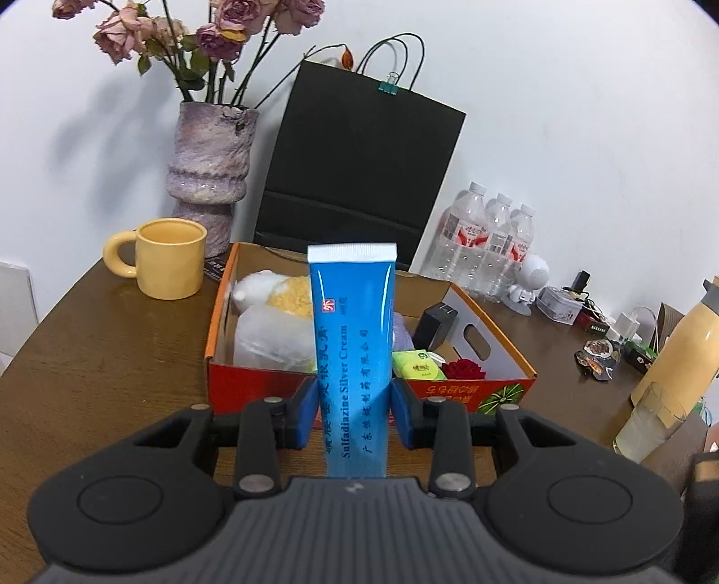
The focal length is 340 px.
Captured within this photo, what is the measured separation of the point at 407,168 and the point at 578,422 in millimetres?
456

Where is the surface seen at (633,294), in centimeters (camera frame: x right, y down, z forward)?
(95.2, -3.1, 86.4)

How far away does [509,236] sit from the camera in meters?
0.634

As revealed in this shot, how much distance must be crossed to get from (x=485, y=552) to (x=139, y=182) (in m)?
0.675

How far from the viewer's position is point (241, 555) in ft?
0.127

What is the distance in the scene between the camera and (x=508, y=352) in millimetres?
377

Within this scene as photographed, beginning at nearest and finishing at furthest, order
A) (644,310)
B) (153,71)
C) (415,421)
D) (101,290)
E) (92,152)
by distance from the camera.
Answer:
(415,421)
(101,290)
(153,71)
(92,152)
(644,310)

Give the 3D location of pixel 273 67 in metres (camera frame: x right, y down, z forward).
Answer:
(-0.136, -0.386, 0.440)

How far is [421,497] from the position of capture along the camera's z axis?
0.055 metres

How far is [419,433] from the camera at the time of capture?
0.098 metres

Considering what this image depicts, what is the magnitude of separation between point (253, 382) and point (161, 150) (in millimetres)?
492

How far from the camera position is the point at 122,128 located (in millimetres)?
439

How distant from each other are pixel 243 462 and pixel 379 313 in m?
0.072

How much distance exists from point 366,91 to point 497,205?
356 mm

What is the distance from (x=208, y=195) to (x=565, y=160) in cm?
72.0

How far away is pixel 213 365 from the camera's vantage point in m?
0.219

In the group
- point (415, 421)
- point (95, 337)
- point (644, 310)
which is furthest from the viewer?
point (644, 310)

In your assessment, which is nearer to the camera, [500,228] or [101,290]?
[101,290]

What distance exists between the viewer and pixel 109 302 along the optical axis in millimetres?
329

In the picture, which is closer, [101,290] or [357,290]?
[357,290]

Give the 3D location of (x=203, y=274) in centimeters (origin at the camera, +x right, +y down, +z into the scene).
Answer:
(-22.2, -4.1, 45.1)

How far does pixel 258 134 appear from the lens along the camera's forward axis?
49.3 cm

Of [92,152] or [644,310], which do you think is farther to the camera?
[644,310]
